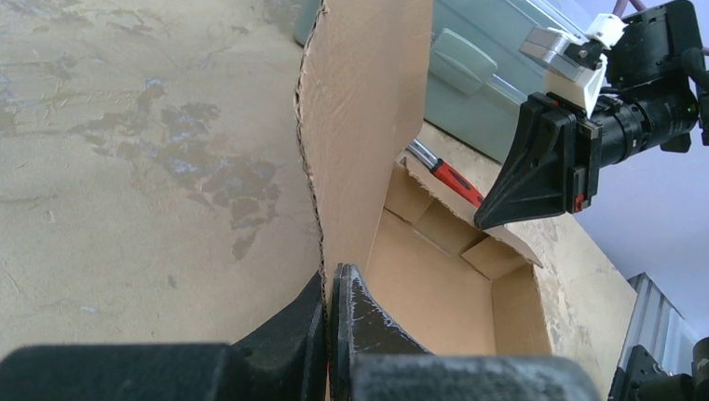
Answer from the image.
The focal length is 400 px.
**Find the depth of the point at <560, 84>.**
32.3 cm

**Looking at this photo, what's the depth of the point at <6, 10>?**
35.2 cm

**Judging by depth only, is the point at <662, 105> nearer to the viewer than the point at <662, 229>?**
yes

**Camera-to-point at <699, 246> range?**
64.2 cm

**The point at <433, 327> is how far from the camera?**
38.6 cm

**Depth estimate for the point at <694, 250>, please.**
64.7 cm

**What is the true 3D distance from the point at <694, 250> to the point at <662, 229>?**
5.5 cm

